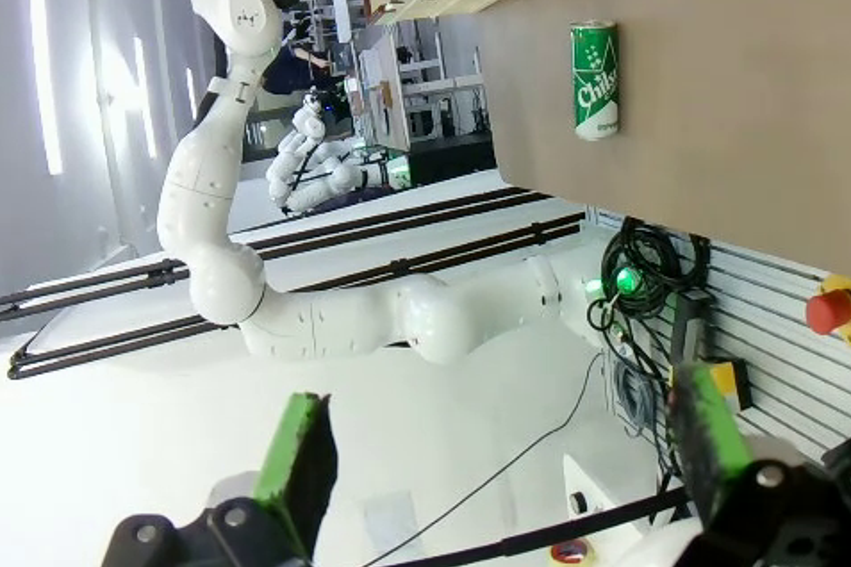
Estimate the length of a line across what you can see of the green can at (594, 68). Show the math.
Real span ~ 13.6 cm
Opposite edges: (593, 21), (597, 139)
Apparent span = sqrt((597 - 593)**2 + (139 - 21)**2) = 118 px
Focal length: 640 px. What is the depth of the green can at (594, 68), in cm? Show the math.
Depth = focal length * real span / apparent span = 640 * 13.6 / 118 = 73.8 cm
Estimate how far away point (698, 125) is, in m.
0.607
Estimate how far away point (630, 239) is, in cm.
99.7
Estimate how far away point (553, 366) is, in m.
2.065
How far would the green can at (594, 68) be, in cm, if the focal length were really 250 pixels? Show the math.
Depth = focal length * real span / apparent span = 250 * 13.6 / 118 = 28.8 cm
